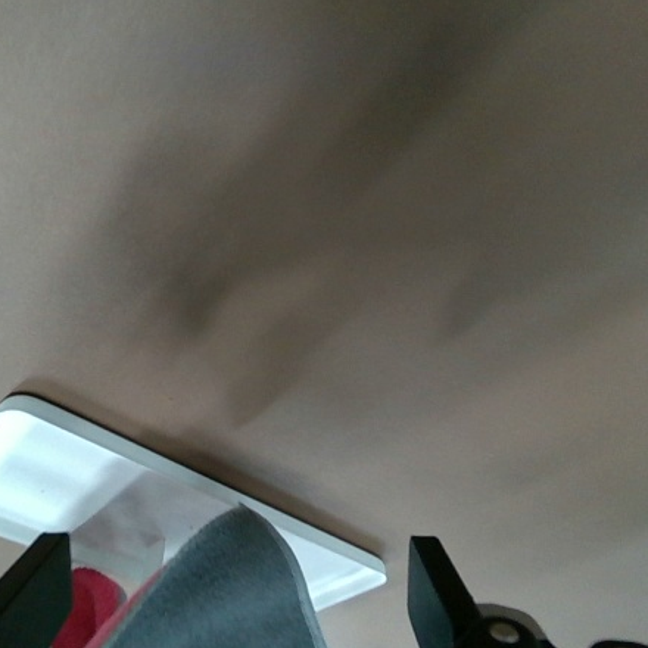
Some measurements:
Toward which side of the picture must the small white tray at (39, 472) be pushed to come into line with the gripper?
right

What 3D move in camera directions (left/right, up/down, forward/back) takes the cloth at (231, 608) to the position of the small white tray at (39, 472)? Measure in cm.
9.5 centimetres to the left, 4.5 centimetres up and 4.1 centimetres forward

